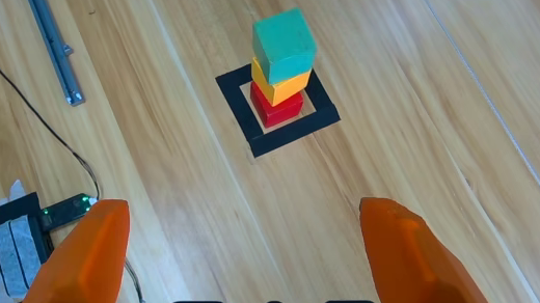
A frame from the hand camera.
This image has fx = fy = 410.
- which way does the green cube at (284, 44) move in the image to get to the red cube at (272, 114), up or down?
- down
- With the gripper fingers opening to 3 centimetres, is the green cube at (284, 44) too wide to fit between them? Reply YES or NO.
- YES
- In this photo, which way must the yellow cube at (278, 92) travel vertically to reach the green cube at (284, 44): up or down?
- up
